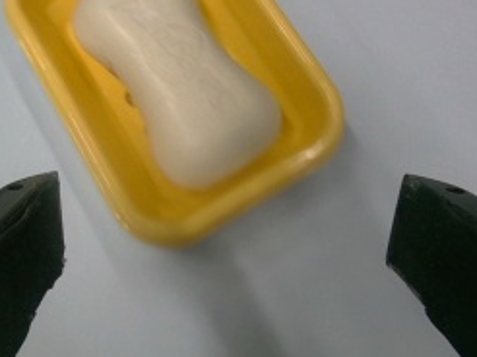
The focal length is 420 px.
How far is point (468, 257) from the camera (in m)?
0.07
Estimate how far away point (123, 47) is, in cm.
15.2
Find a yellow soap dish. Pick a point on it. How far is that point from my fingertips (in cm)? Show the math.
Where the fingertips would meet: pixel (216, 202), depth ≈ 11.2 cm
Yellow soap dish: pixel (171, 214), depth ≈ 15.0 cm
Ahead = object depth − fingertip depth = 15.0 − 11.2 = 3.8 cm
Right of the fingertips ≈ -1.3 cm
Down from the fingertips ≈ 0.6 cm
Distance = √(ahead² + right² + down²) = √(3.8² + (-1.3)² + 0.6²) = 4.1 cm
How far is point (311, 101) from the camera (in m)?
0.16
